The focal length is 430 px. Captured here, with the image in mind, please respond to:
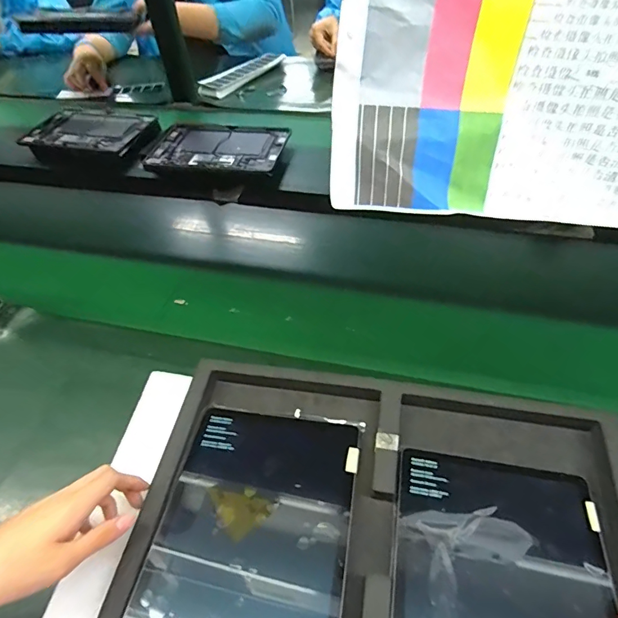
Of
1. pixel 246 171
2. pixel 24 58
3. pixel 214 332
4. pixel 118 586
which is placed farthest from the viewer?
pixel 24 58

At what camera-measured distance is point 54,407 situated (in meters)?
0.502

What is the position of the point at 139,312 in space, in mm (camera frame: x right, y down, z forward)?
(-232, 4, 591)

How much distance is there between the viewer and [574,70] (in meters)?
0.228

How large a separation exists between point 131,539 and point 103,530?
0.047 metres

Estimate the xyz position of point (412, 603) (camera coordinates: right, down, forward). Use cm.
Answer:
(8.1, 23.2, 34.0)

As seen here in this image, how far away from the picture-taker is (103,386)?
1.685 ft

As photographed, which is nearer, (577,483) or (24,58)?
(577,483)

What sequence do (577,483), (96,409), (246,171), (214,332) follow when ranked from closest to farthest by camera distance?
(577,483)
(96,409)
(214,332)
(246,171)

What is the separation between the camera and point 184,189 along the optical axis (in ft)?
2.668

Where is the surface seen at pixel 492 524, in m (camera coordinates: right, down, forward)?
(0.285, 0.335, 0.672)

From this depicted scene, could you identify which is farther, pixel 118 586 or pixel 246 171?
pixel 246 171

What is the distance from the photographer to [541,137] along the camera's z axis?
9.91 inches

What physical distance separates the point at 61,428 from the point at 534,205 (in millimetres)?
510

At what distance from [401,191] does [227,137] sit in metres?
0.714

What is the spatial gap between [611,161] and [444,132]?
0.099 metres

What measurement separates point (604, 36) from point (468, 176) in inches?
3.46

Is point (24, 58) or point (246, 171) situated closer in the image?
point (246, 171)

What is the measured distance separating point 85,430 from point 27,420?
0.246ft

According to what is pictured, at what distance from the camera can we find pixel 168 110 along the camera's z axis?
1.001 metres

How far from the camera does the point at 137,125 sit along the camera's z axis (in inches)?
35.56

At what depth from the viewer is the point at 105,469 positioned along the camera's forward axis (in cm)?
37.7

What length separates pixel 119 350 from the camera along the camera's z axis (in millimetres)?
545
